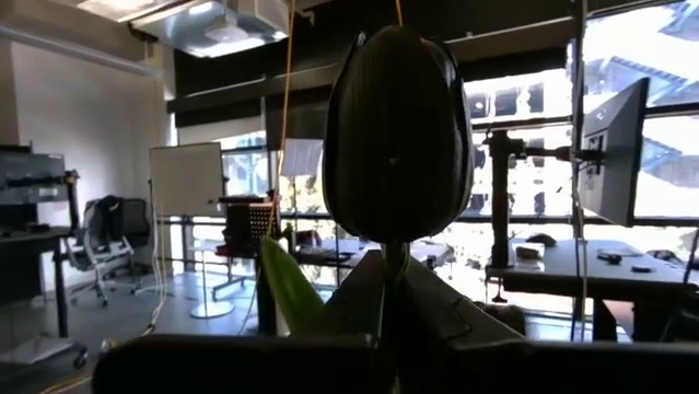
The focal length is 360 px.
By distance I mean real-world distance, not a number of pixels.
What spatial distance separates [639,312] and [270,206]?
187.7cm

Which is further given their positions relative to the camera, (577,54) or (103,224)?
(103,224)

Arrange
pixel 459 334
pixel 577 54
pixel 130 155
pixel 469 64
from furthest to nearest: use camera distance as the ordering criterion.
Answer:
pixel 130 155 → pixel 469 64 → pixel 577 54 → pixel 459 334

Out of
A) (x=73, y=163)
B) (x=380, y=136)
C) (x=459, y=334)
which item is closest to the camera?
(x=459, y=334)

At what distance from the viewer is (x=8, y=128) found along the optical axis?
3.170 meters

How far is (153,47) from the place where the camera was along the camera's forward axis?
4.073 meters

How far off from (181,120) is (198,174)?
0.986 meters

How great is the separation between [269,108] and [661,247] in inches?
148.42

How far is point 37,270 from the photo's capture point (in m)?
3.373

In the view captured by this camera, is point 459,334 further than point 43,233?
No

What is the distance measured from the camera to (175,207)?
407.9cm

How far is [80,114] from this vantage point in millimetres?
3660

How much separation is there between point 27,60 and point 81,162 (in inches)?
39.35

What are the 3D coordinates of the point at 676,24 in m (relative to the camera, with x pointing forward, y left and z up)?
(2.511, -2.351, 1.238)

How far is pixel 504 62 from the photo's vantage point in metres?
3.024

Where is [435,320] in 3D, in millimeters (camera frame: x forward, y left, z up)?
(62, -15, -22)

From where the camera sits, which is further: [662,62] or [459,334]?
[662,62]

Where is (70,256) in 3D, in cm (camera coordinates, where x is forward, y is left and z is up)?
(359.5, 284.1, -60.8)

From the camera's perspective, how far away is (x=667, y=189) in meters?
2.605

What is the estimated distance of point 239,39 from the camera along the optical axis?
11.046 feet

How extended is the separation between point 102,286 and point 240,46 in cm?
292.8

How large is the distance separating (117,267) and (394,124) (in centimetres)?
497.1

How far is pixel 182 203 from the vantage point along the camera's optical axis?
13.269 ft
